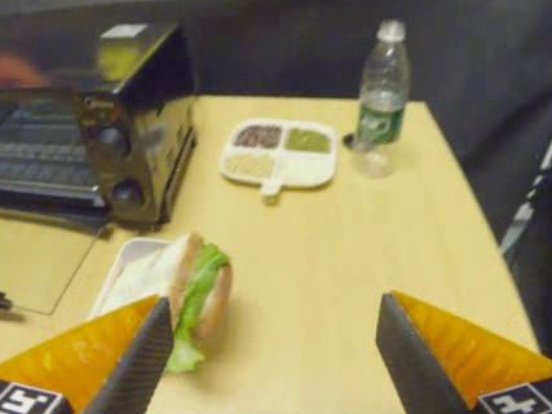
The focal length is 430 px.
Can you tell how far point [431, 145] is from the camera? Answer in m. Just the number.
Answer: 0.614
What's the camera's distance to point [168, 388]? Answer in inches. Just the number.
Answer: 12.6
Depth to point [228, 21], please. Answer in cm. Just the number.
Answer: 71.5
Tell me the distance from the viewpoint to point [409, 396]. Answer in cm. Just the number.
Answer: 11.3
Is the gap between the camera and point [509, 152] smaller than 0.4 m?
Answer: No.
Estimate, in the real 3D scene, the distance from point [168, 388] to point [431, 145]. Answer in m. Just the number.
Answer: 0.524
